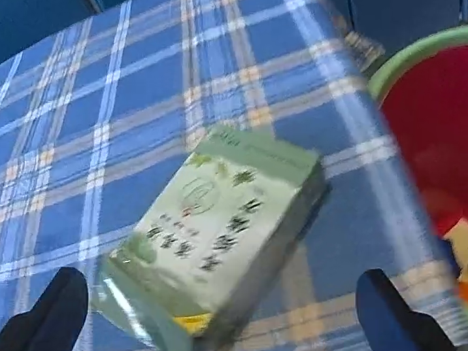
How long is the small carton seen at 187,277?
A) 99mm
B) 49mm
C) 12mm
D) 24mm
A

